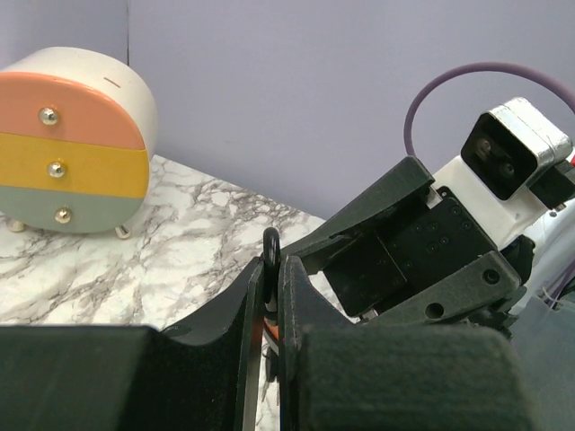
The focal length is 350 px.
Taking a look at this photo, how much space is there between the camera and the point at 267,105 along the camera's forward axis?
74.9 centimetres

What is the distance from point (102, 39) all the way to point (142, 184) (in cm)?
38.4

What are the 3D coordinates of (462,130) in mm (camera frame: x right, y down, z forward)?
(328, -172, 670)

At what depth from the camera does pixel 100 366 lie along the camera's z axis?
3.2cm

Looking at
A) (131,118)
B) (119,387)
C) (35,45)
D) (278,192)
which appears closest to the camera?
(119,387)

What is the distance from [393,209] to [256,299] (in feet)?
0.456

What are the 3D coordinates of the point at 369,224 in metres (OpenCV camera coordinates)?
(0.048, 0.003, 0.215)

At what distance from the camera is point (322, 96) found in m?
0.708

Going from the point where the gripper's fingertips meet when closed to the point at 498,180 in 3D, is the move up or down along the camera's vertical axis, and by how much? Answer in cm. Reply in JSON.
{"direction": "up", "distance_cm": 4.0}

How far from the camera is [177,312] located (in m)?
0.497

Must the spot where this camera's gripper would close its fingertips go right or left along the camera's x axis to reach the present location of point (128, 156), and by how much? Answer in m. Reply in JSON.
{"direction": "left", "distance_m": 0.220}

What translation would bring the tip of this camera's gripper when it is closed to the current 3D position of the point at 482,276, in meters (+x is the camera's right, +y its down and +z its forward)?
(0.105, 0.010, 0.029)

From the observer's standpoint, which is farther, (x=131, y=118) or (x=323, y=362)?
(x=131, y=118)

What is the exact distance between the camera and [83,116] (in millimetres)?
447

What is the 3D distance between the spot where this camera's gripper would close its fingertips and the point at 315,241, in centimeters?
5.2

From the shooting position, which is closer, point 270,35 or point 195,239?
point 195,239

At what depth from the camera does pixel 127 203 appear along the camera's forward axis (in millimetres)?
531

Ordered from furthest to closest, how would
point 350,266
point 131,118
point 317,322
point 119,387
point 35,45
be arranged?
point 35,45 → point 131,118 → point 350,266 → point 317,322 → point 119,387

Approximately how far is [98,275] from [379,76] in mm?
590

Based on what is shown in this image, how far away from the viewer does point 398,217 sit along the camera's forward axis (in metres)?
0.221

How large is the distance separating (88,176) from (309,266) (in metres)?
0.417

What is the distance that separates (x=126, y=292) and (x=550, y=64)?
768 millimetres

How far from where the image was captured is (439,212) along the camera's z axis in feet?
0.674

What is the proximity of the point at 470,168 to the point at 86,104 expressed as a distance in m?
0.448

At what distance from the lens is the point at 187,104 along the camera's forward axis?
0.799m

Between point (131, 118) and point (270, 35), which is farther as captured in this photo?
point (270, 35)

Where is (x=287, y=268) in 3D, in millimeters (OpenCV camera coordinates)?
(-1, 17, 125)
